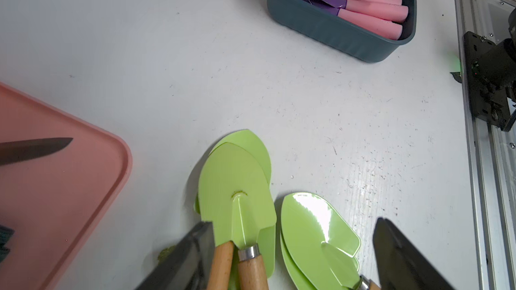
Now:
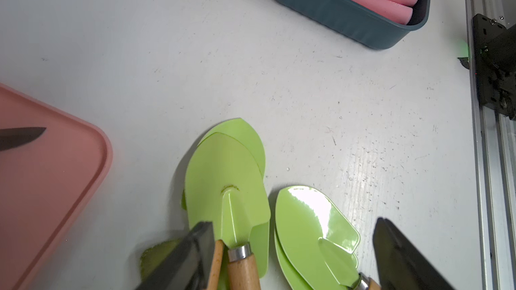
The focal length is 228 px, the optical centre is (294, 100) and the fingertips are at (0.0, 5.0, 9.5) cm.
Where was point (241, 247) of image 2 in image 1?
[250, 247]
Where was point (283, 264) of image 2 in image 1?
[288, 265]
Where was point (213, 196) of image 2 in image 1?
[224, 201]
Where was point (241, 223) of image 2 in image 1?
[250, 226]
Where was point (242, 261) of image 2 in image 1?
[251, 260]
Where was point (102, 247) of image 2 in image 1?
[121, 248]
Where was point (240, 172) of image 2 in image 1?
[248, 179]
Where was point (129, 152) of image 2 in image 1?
[146, 160]
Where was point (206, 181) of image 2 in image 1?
[217, 187]
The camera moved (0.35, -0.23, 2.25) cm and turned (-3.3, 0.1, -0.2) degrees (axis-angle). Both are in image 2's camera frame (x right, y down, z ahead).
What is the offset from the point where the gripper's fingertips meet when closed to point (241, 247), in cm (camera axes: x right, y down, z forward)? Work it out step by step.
In image 1: (250, 247)
Lens distortion: small
With the camera's turn undone = (250, 247) rotated by (3.3, -0.1, 0.2) degrees = (251, 229)
Disparity in y = 229 - 247 = -18 px
Pixels from centre = 229 - 100 = 129 px
Depth = (focal length · move down - pixels from centre · move ahead) / disparity = (228 · (-0.23) - 129 · 2.25) / (-18) = (-52.44 - 290.25) / (-18) = -342.69 / (-18) = 19.0 cm
Right of the camera ≈ -4.4 cm
Down from the camera ≈ 11.5 cm
From the fingertips = (right, down, depth) - fingertips = (-4.4, 11.5, 19.0) - (0.0, 5.0, 9.5) = (-4.4, 6.5, 9.5) cm
Would closing now pinch that exact spot? no
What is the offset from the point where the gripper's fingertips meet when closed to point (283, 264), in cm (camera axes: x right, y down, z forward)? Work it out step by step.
In image 1: (288, 265)
Lens distortion: small
With the camera's turn undone = (288, 265) rotated by (3.3, -0.1, 0.2) degrees = (287, 246)
Disparity in y = 246 - 264 = -18 px
Pixels from centre = 246 - 100 = 146 px
Depth = (focal length · move down - pixels from centre · move ahead) / disparity = (228 · (-0.23) - 146 · 2.25) / (-18) = (-52.44 - 328.5) / (-18) = -380.94 / (-18) = 21.2 cm
Right of the camera ≈ -1.0 cm
Down from the camera ≈ 14.3 cm
From the fingertips = (right, down, depth) - fingertips = (-1.0, 14.3, 21.2) - (0.0, 5.0, 9.5) = (-1.0, 9.3, 11.7) cm
Would closing now pinch that exact spot? no
